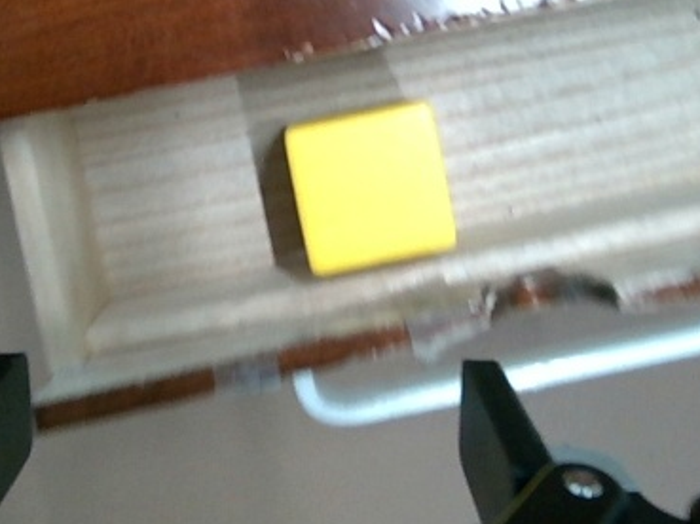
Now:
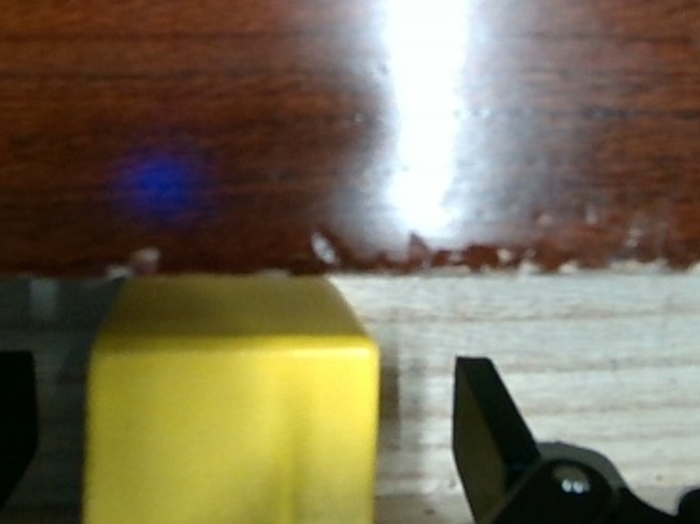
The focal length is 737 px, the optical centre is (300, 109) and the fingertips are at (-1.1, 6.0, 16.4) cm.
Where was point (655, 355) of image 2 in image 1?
[624, 109]
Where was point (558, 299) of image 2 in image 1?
[551, 86]
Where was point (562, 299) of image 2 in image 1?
[554, 85]
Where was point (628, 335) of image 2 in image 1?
[604, 100]
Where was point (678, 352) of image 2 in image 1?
[639, 103]
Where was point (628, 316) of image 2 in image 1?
[601, 88]
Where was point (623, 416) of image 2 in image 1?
[612, 152]
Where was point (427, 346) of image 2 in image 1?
[475, 132]
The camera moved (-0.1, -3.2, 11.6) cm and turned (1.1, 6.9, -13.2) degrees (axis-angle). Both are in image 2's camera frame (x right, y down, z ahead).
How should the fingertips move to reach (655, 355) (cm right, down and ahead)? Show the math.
Same point in image 1: (624, 109)
Lens distortion: small
Corrected for the turn = (624, 109) rotated by (-1.1, -6.9, 13.2) degrees = (514, 184)
Shift in y = 184 - 355 = -171 px
Pixels from centre = 184 - 109 = 75 px
Depth = (focal length * move down - pixels from centre * move ahead) / shift = (737 * (-3.2) - 75 * 11.6) / (-171) = (-2358.4 - 870) / (-171) = -3228.4 / (-171) = 18.9 cm
Right of the camera = (x - centre x) * depth / focal length = (655 - 300) * 18.9 / 737 = 9.1 cm
Down from the camera = (y - centre y) * depth / focal length = (355 - 109) * 18.9 / 737 = 6.3 cm
From the fingertips = (right, down, depth) - fingertips = (9.1, 6.3, 18.9) - (-1.1, 6.0, 16.4) = (10.2, 0.3, 2.5) cm
If I closed now, would that point be between the fingertips? no
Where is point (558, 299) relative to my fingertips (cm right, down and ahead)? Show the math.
Same point in image 1: (551, 86)
Lens distortion: small
Corrected for the turn = (551, 86) rotated by (-1.1, -6.9, 13.2) degrees = (453, 147)
Shift in y = 147 - 299 = -152 px
Pixels from centre = 147 - 109 = 38 px
Depth = (focal length * move down - pixels from centre * move ahead) / shift = (737 * (-3.2) - 38 * 11.6) / (-152) = (-2358.4 - 440.8) / (-152) = -2799.2 / (-152) = 18.4 cm
Right of the camera = (x - centre x) * depth / focal length = (558 - 300) * 18.4 / 737 = 6.4 cm
Down from the camera = (y - centre y) * depth / focal length = (299 - 109) * 18.4 / 737 = 4.7 cm
From the fingertips = (right, down, depth) - fingertips = (6.4, 4.7, 18.4) - (-1.1, 6.0, 16.4) = (7.5, -1.3, 2.0) cm
If I closed now, would that point be between the fingertips? no
